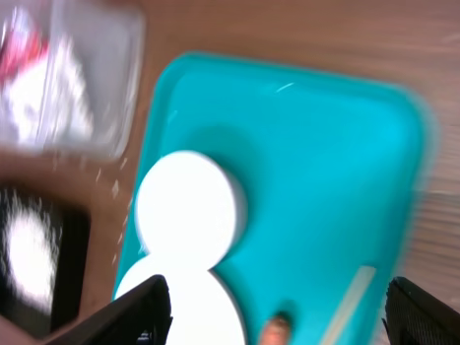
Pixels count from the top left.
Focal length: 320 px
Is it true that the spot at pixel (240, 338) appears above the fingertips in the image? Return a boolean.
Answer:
false
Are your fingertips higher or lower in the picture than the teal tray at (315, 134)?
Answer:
lower
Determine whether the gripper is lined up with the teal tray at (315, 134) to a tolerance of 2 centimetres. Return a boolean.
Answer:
false
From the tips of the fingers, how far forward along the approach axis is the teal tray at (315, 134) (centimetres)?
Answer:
22.8 centimetres
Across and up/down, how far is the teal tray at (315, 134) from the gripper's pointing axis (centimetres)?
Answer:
3.6 centimetres right; 2.1 centimetres down
